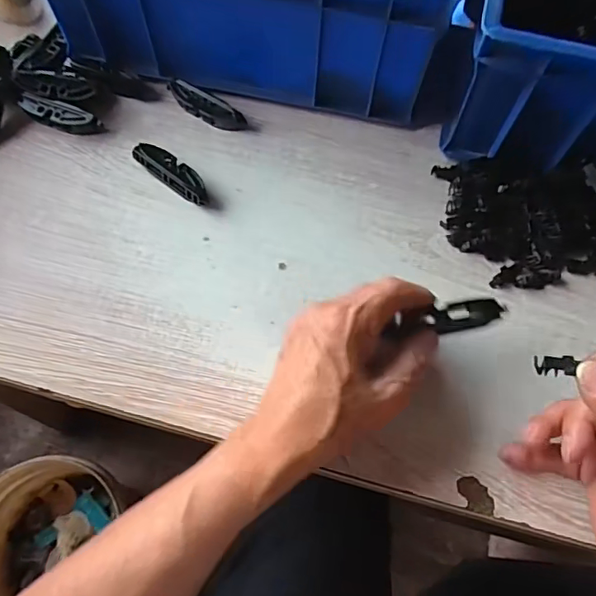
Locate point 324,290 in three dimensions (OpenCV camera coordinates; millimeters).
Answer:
(20, -6, 389)

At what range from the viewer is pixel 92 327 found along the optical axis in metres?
0.37

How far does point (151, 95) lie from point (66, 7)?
92 millimetres

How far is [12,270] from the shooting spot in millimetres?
390

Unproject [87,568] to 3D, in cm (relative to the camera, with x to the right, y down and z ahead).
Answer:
(-11.4, 14.7, 27.4)

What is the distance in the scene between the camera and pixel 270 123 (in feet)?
1.49

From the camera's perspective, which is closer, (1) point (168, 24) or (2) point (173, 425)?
(2) point (173, 425)

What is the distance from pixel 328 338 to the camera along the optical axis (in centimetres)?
28.8

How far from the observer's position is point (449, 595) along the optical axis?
0.83 m

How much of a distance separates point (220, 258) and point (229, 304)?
40 millimetres

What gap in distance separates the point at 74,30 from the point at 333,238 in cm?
29.5

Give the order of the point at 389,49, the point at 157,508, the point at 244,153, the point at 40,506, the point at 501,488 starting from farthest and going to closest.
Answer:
the point at 40,506
the point at 244,153
the point at 389,49
the point at 501,488
the point at 157,508

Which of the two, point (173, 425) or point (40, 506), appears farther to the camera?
point (40, 506)

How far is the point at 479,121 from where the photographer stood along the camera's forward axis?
41.1 cm

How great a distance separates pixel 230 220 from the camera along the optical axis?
414mm

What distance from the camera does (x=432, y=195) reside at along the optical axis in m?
0.43

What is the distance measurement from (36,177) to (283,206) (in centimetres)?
20.8

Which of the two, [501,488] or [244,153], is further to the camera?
[244,153]

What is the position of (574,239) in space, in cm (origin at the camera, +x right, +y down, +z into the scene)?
(21.5, -4.5, 39.4)

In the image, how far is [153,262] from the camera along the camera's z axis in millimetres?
395

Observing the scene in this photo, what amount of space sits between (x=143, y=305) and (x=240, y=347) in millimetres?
82

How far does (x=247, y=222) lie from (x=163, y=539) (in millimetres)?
240

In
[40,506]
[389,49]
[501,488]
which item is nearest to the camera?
[501,488]
